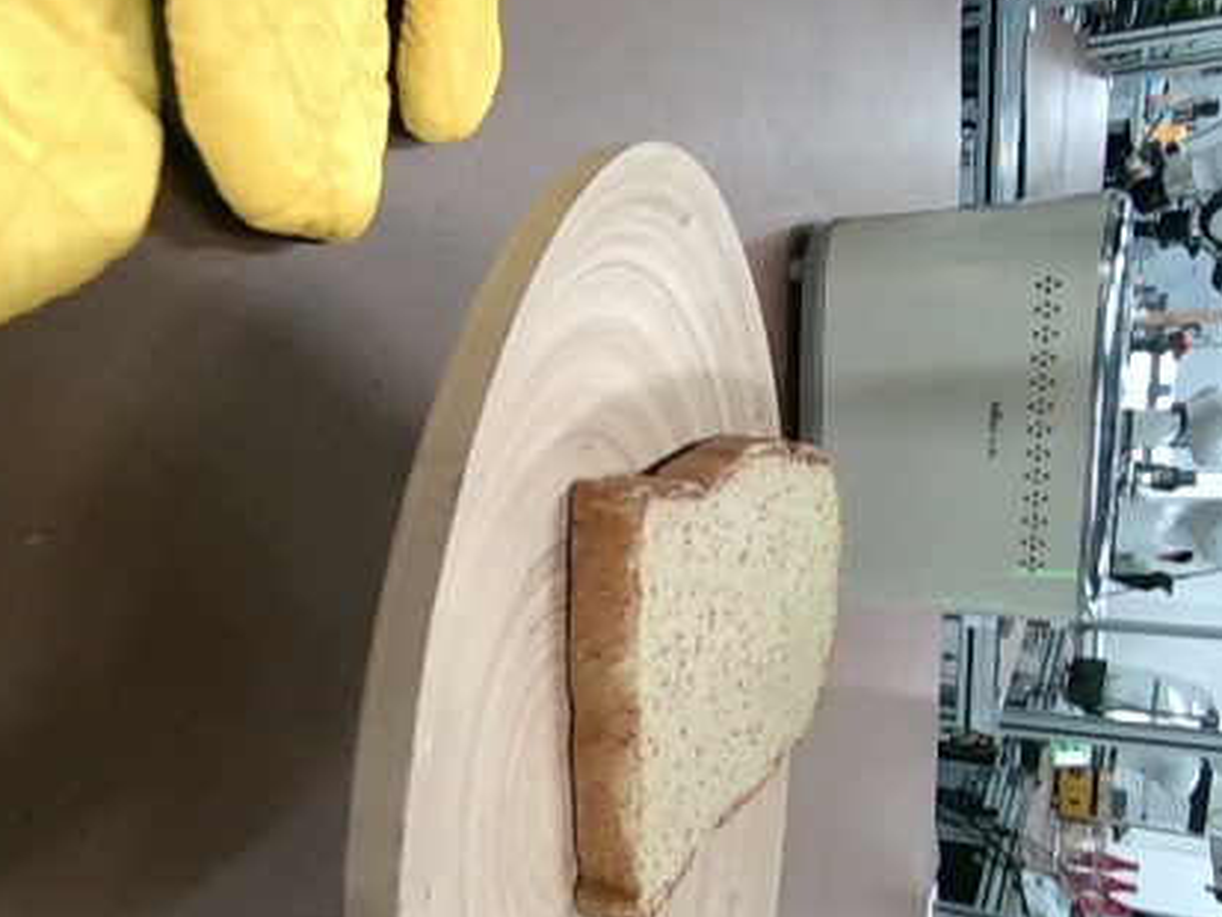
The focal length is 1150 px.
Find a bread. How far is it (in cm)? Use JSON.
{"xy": [702, 560], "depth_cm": 24.1}
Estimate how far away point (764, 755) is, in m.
0.288
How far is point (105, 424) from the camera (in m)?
0.248
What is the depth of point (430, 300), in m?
0.354
